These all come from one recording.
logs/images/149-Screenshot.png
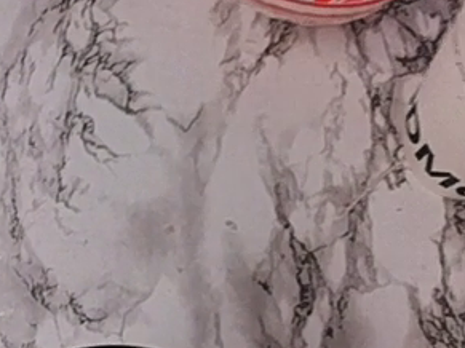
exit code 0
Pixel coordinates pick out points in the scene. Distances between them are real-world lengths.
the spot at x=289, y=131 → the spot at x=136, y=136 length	7 centimetres
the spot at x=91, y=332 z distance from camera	23 centimetres
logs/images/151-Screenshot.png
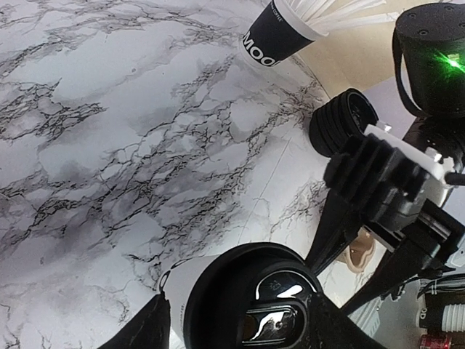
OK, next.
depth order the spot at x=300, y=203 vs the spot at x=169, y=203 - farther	The spot at x=300, y=203
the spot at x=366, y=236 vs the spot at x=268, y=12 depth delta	9 centimetres
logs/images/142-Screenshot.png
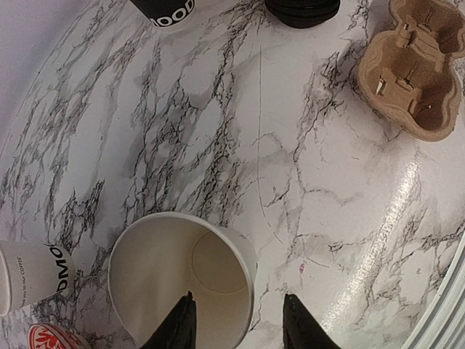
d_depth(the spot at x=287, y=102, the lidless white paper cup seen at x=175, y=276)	6 centimetres
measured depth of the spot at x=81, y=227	26 centimetres
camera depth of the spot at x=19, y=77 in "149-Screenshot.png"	27 centimetres
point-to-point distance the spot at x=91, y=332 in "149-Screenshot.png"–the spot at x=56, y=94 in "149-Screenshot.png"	12 centimetres
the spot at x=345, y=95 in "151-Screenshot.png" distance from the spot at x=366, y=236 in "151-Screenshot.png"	22 centimetres
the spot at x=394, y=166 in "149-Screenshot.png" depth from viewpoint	27 centimetres
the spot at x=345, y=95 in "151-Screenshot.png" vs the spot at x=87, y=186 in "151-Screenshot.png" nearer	The spot at x=87, y=186 in "151-Screenshot.png"
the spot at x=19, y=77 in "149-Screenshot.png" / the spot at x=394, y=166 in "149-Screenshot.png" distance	20 centimetres
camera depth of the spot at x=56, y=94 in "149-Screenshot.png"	27 centimetres
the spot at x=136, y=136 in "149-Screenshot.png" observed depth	26 centimetres
